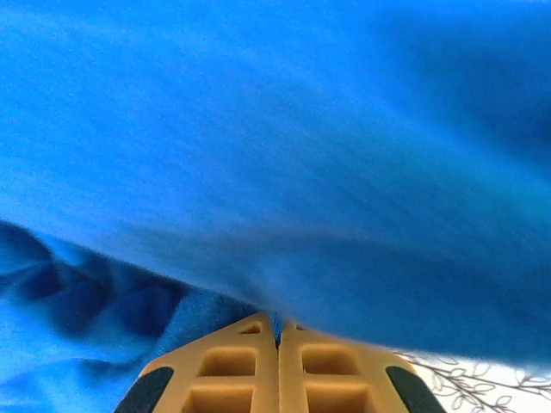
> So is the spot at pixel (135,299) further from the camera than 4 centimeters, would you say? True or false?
true
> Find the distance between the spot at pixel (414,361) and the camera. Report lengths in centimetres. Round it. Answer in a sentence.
Judging by eye, the spot at pixel (414,361) is 9 centimeters from the camera.
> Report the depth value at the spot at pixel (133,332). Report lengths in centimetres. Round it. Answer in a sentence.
Judging by eye, the spot at pixel (133,332) is 9 centimeters from the camera.
